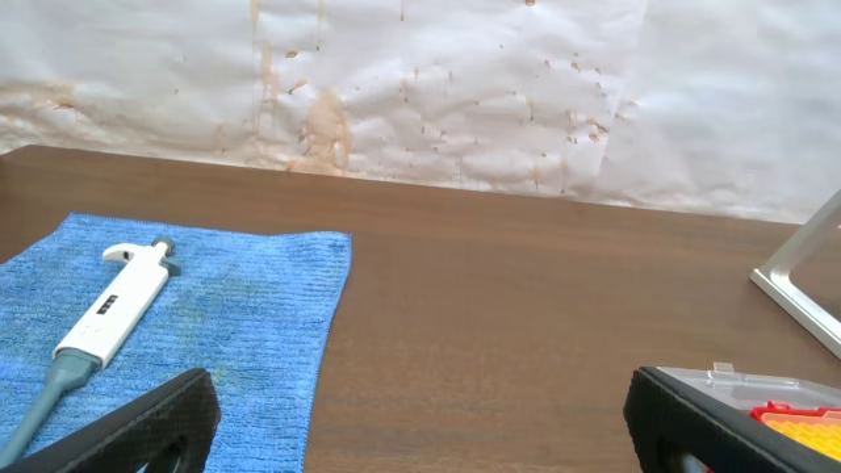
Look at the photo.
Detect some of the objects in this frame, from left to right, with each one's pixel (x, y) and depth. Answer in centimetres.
- white and gray pipette: [96, 338], 28.4 cm
- blue cloth towel: [255, 312], 35.2 cm
- clear plastic box: [743, 392], 32.6 cm
- silver metal stand: [773, 276], 46.0 cm

